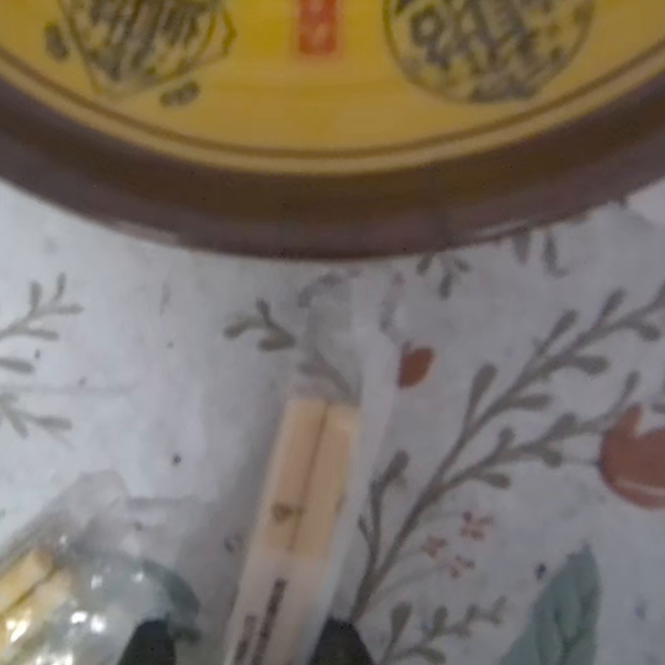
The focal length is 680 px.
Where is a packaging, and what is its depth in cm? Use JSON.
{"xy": [343, 391], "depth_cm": 9.2}
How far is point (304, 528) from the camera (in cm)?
9.1
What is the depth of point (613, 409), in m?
0.088
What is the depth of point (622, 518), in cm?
9.0
